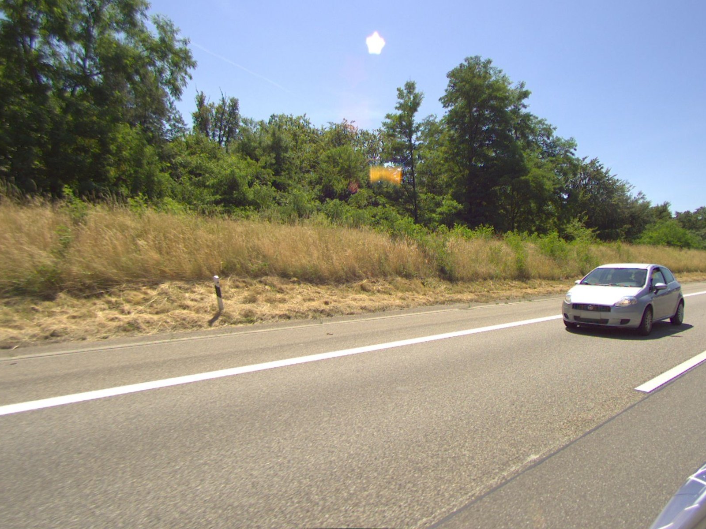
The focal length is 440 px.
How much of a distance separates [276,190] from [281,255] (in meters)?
20.0

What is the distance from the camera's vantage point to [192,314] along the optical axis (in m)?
9.61

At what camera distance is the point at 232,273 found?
12312mm

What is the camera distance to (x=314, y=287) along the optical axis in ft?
44.4

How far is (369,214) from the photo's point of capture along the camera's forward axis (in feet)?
109

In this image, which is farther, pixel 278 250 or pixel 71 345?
pixel 278 250

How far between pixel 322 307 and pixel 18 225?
7.37 metres

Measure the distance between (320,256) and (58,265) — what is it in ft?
24.9

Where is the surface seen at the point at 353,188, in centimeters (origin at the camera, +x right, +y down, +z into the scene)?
(3, -619, 3667)

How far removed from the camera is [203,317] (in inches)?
382

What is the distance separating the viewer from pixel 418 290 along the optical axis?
1609 cm

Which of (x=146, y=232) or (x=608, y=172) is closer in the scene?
(x=146, y=232)

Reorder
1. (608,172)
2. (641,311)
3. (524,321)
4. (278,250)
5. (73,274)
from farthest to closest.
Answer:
(608,172), (278,250), (524,321), (73,274), (641,311)

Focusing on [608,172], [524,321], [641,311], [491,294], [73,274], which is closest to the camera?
[641,311]

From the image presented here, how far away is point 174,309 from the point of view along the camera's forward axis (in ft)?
32.2

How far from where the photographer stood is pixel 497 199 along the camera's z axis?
1513 inches

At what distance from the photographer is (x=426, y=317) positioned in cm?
1156

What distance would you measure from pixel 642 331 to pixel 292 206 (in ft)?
72.0

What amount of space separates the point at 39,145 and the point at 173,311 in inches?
611

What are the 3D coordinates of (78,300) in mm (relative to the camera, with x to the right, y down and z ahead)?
(-5799, 733, 9250)

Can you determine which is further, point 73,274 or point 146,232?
point 146,232

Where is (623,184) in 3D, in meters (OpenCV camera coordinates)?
(46.04, -13.18, 74.56)

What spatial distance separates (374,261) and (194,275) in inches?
281
